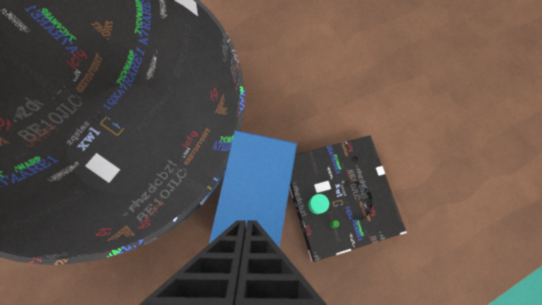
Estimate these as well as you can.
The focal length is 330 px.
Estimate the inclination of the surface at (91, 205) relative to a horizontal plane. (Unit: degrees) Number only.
39
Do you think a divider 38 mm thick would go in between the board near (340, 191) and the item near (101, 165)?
Yes.
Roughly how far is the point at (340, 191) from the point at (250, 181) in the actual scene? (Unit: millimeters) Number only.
185
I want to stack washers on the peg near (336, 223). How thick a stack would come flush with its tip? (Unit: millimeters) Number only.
11
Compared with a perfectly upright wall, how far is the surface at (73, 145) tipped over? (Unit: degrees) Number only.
90
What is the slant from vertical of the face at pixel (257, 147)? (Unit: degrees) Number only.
90
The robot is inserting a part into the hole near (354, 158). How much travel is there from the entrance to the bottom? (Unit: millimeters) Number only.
3
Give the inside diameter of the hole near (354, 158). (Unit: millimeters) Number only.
7
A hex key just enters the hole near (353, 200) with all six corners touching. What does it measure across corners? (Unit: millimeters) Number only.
38
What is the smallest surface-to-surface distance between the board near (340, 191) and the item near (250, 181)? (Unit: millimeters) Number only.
23
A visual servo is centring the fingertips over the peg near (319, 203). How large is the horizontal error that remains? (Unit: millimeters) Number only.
76
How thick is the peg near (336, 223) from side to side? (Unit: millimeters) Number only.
6
